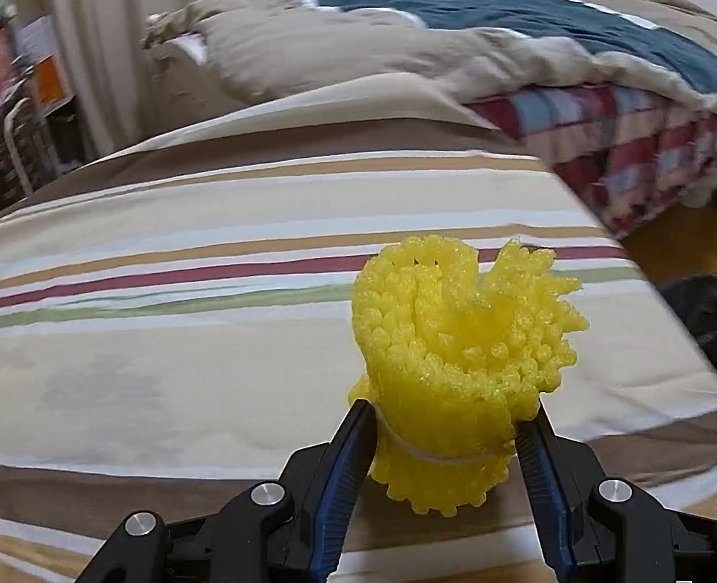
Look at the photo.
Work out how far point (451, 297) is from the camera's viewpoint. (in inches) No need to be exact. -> Looks like 4 inches.
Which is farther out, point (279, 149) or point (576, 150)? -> Probably point (576, 150).
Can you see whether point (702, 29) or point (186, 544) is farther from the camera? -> My answer is point (702, 29).
